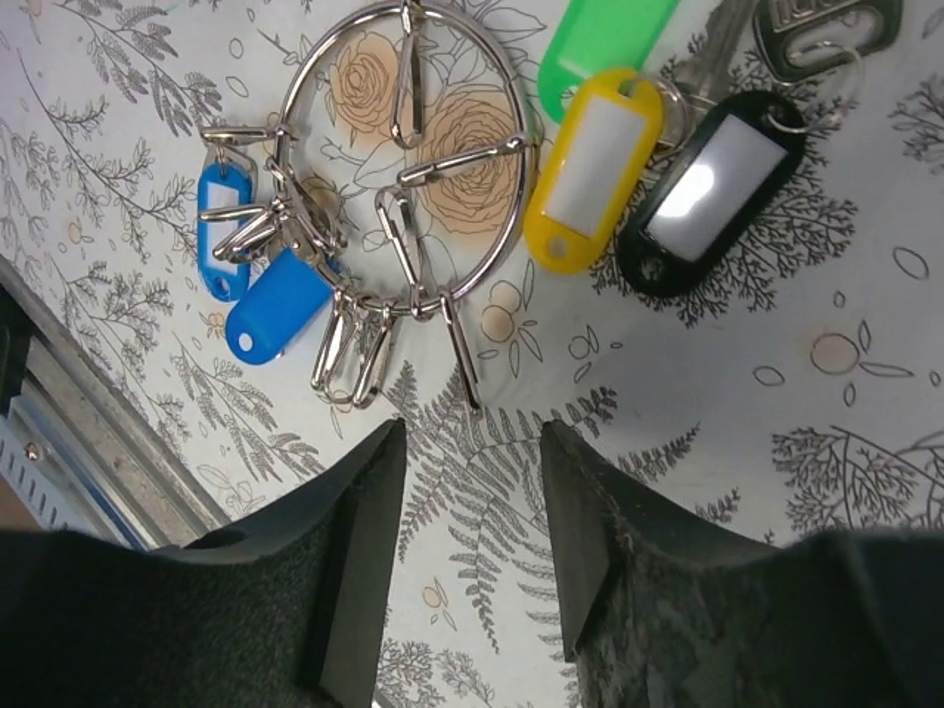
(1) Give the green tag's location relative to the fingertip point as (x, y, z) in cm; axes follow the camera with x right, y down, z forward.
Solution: 2.9, -9.2, -2.0
